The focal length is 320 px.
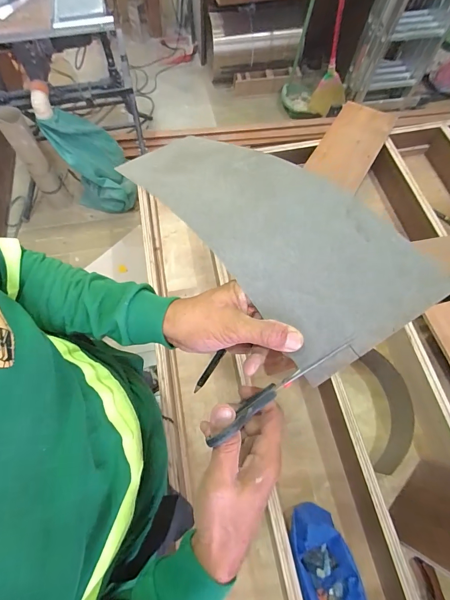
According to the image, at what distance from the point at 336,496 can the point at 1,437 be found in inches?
43.01

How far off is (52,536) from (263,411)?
7.87 inches

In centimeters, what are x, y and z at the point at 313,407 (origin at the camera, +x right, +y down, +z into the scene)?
(30.1, 36.8, 112.4)

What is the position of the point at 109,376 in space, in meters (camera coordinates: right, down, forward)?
(-0.137, 0.089, 0.368)

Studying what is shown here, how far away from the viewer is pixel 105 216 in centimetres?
172.0

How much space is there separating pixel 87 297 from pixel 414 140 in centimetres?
170.3

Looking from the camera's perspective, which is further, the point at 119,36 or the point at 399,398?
the point at 119,36

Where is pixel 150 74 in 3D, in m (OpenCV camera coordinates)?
(-0.547, -1.634, 2.240)

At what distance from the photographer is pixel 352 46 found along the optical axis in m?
1.718

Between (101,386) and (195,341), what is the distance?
0.404 ft

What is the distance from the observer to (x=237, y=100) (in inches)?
82.32

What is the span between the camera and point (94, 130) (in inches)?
55.79

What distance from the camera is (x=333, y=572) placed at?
3.045 feet

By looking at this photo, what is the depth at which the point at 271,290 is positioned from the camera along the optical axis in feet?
1.077

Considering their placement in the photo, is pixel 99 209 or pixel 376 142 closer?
pixel 376 142

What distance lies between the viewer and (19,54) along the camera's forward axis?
1.100 metres

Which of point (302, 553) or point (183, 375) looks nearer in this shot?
point (302, 553)

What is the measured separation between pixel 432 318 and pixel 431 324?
0.020 meters

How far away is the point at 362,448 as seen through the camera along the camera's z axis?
3.315ft

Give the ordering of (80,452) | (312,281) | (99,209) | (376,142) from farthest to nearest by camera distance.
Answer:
1. (99,209)
2. (376,142)
3. (312,281)
4. (80,452)

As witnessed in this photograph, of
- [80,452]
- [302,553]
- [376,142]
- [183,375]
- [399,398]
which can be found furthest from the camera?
[376,142]

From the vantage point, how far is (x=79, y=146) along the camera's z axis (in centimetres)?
138.4

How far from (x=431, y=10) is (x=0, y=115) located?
1987 millimetres
